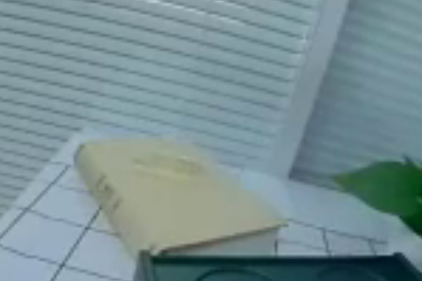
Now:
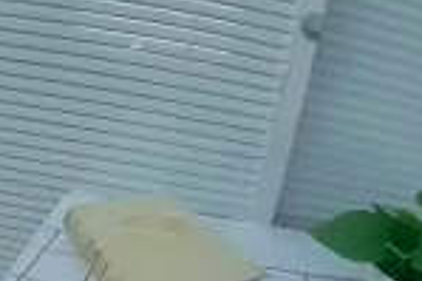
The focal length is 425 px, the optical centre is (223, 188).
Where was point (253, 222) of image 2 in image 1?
[271, 175]
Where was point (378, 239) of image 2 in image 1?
[408, 193]
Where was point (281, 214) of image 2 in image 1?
[299, 168]
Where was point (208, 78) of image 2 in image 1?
[234, 19]
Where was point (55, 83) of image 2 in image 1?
[72, 15]
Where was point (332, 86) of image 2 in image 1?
[363, 38]
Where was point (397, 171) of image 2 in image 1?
out of view
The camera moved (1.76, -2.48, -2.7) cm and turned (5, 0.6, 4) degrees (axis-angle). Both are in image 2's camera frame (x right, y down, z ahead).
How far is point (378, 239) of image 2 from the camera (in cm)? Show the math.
Match in image 1: (408, 193)
Lens distortion: too large to triangulate
Depth ≈ 41.0 cm
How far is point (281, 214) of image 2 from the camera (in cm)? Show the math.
Match in image 1: (299, 168)
Lens distortion: small
Corrected for the turn = (299, 168) rotated by (-5, -0.6, -4) degrees = (294, 200)
Disparity in y = 200 − 214 = -14 px
Pixels from centre = 200 − 188 = 12 px
Depth = (focal length × move down − pixels from centre × move ahead) ÷ disparity = (425 × (-2.48) − 12 × (-2.7)) ÷ (-14) = (-1054 − (-32.4)) ÷ (-14) = -1021.6 ÷ (-14) = 73.0 cm
